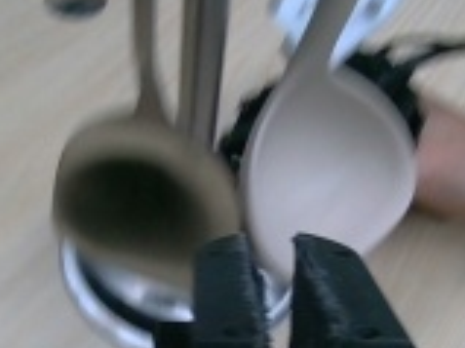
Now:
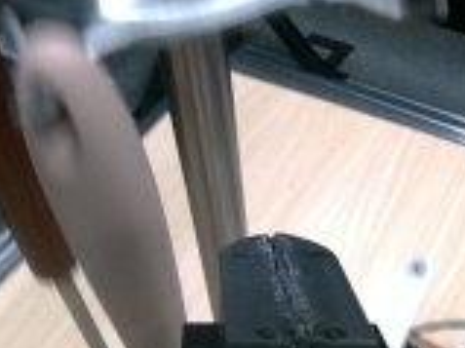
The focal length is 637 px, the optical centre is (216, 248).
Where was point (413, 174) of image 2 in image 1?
out of view
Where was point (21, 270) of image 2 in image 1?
out of view
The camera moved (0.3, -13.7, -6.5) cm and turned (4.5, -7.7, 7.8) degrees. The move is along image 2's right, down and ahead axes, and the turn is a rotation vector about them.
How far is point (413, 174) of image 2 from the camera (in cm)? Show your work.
Same point in image 1: out of view, so can't triangulate
Depth ≈ 60.4 cm
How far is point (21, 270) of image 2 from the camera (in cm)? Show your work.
Same point in image 1: out of view, so can't triangulate
Depth ≈ 58.5 cm
